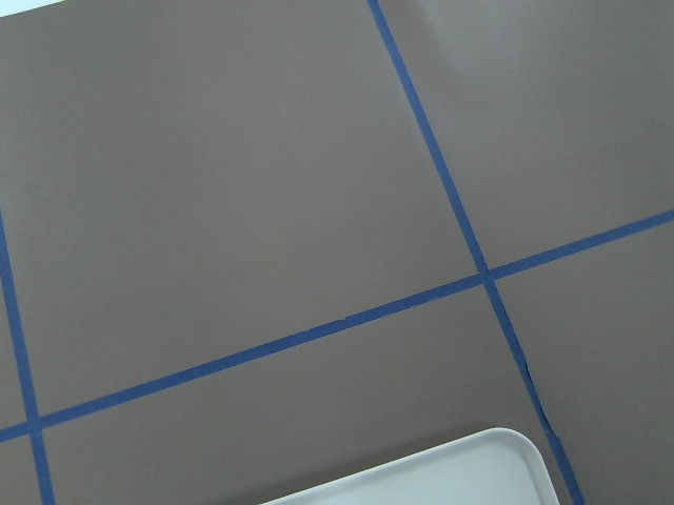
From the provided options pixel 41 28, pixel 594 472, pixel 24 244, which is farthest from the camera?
pixel 41 28

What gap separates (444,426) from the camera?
1.327 ft

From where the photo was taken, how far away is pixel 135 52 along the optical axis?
48.4cm

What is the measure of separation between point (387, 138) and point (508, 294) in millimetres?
182

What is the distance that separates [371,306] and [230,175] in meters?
0.178

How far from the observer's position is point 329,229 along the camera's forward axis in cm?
44.4

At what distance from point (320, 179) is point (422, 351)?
0.181 m

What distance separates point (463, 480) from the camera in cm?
39.3

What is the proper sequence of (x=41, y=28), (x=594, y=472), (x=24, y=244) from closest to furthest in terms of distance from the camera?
(x=594, y=472) < (x=24, y=244) < (x=41, y=28)

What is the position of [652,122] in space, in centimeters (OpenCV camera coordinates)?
(30.5, -12.9, 47.3)

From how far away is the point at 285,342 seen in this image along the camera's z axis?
41.9cm

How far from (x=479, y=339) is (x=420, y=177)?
0.156m

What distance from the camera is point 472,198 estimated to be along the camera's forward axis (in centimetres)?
45.2

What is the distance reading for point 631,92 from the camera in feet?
1.576

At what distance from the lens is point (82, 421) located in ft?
1.319

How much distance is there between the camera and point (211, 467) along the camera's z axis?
0.395 metres

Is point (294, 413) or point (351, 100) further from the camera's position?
point (351, 100)

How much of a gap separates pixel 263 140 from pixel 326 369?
0.220 m

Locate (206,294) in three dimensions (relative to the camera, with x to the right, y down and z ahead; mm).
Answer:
(-114, 34, 428)

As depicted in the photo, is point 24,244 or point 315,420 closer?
point 315,420

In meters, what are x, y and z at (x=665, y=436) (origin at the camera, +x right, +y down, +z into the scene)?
(0.272, 0.151, 0.405)

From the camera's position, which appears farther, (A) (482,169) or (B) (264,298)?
(A) (482,169)

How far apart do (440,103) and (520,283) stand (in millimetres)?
188
